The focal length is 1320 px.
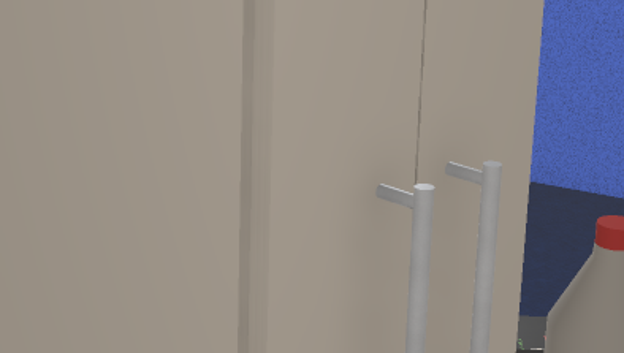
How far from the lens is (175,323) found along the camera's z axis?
2.355ft

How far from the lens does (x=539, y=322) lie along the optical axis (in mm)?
1108

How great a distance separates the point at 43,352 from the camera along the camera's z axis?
2.679 feet

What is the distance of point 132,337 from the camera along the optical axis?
74.8 centimetres

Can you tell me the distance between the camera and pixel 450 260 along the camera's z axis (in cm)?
78.0

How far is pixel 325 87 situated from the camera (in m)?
0.663

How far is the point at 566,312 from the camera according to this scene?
94.5cm

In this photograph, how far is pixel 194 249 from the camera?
27.29 inches
